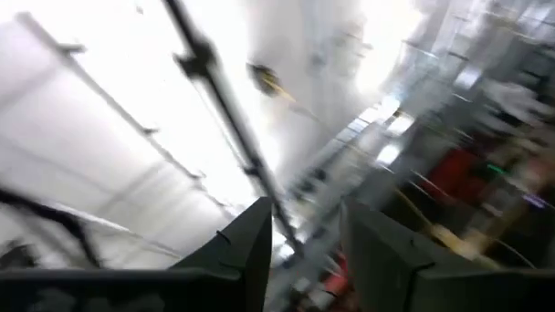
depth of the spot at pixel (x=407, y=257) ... 0.2 ft
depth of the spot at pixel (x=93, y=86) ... 5.0 ft
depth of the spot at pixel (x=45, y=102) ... 4.8 ft
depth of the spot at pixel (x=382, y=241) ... 0.2 ft
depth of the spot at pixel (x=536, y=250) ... 7.9 ft
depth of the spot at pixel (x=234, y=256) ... 0.2 ft
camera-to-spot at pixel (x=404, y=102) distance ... 11.5 ft
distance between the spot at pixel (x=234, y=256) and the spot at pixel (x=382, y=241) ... 0.1 ft
